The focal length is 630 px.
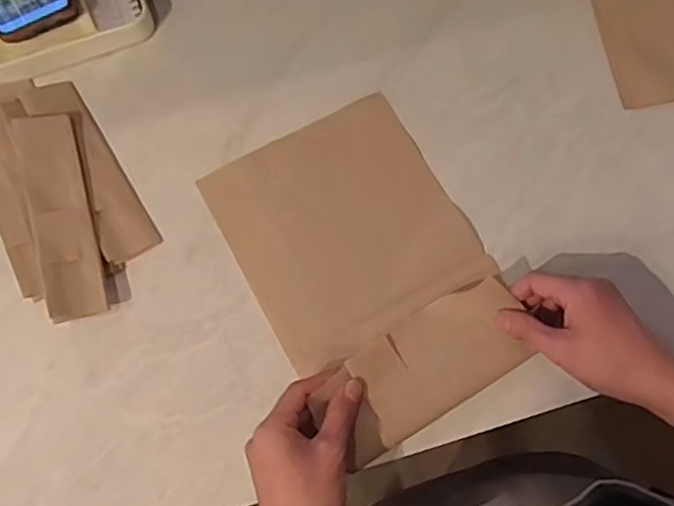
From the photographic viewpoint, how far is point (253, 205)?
604 mm

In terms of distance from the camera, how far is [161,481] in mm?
527

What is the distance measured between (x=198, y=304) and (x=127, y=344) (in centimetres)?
7.2

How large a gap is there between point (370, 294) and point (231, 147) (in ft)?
0.651

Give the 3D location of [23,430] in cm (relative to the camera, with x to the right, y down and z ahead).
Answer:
(-27.0, 15.4, 55.1)

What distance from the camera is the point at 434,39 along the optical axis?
2.132 ft

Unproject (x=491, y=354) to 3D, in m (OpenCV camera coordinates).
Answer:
(0.130, 0.085, 0.517)

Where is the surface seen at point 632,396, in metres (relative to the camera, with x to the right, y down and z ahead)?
(0.216, 0.105, 0.445)

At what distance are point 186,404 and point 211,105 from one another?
290 millimetres

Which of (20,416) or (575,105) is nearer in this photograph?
(20,416)

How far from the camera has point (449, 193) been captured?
1.959ft

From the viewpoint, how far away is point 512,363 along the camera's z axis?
0.510m

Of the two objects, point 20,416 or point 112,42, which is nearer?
point 20,416

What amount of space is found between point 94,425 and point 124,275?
13.5 centimetres

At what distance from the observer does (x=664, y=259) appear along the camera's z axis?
1.832 feet

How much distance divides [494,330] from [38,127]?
0.463 metres

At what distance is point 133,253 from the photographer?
0.591 meters

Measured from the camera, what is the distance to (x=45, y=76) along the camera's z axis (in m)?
0.661

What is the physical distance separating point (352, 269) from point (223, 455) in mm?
198

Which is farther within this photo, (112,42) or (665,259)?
(112,42)

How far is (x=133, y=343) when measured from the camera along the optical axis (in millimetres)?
571
